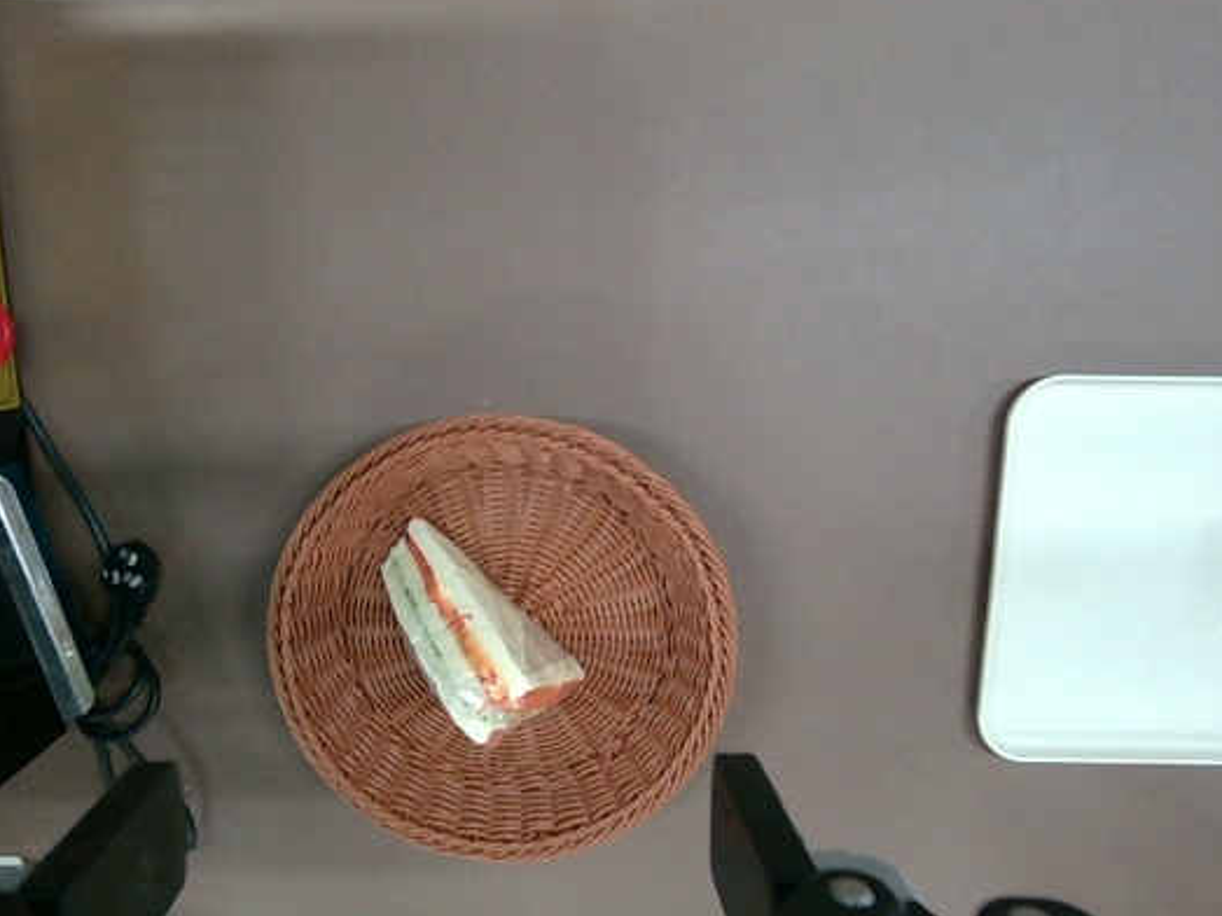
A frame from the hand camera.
**Please report the distance between the lens and the basket. Answer in m.**
0.609 meters

**How much distance separates the camera from the sandwich (m)?**
0.514 meters

**the basket, width
Answer in m.**
0.291 meters

**Is the sandwich's width bigger than 0.03 meters? (yes/no)**
yes

**Kindly provide the distance between the tray at column 1120, row 571 and the basket at column 349, row 641. Answer in m.**
0.518 meters

